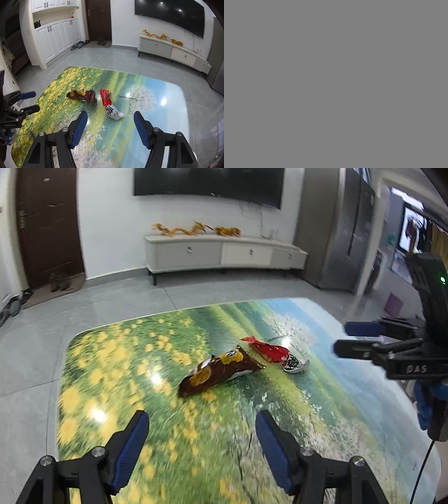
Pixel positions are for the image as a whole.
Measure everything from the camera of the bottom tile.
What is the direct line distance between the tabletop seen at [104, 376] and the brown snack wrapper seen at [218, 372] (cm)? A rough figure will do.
15 cm

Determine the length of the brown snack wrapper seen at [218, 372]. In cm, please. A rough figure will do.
10 cm

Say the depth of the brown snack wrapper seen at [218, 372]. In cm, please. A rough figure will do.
22 cm

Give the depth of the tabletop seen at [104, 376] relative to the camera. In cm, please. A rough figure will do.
24 cm

